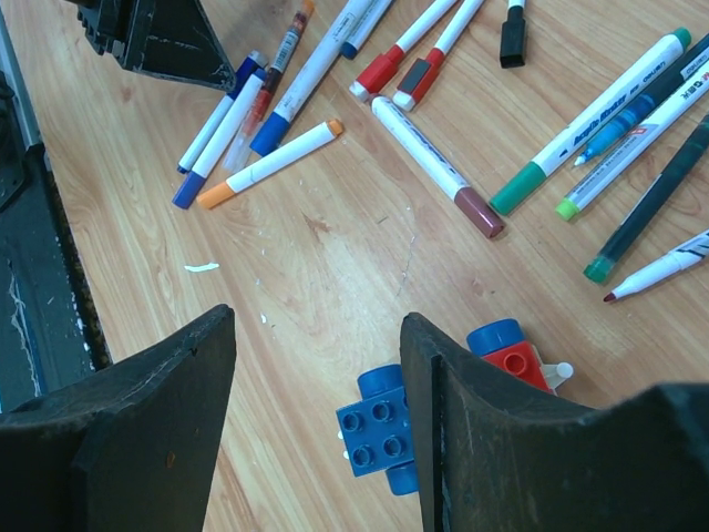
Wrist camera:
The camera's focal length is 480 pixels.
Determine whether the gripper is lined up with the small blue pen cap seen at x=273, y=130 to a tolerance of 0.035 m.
Nope
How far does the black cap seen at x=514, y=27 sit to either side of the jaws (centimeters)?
10.7 cm to the right
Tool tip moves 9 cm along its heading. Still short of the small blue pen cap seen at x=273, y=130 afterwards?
Yep
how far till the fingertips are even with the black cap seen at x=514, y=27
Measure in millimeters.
194 mm
